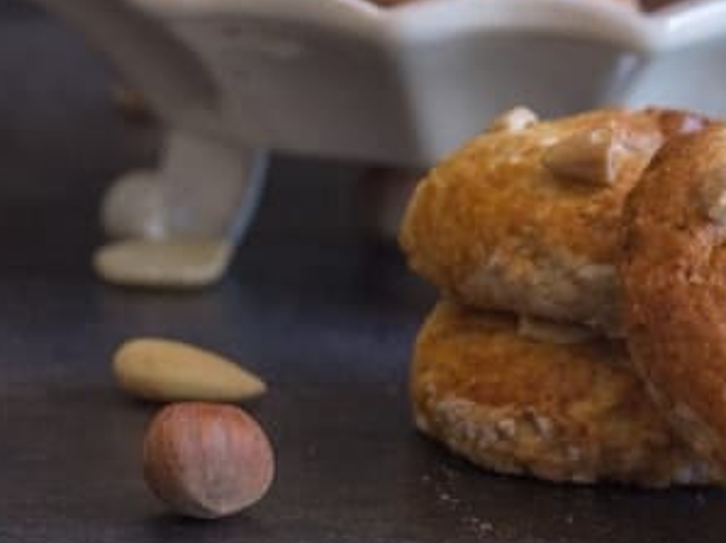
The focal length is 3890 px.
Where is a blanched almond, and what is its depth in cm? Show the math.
Location: (181, 373)
Edges: (115, 361), (264, 388)
Apparent span = √((264 − 115)² + (388 − 361)²) = 151 px
Real span ≈ 2.6 cm
Distance = focal length × real span ÷ apparent span = 3890 × 2.6 ÷ 151 = 67.0 cm
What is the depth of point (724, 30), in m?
0.708
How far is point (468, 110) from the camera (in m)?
0.717
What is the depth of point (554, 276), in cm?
62.3
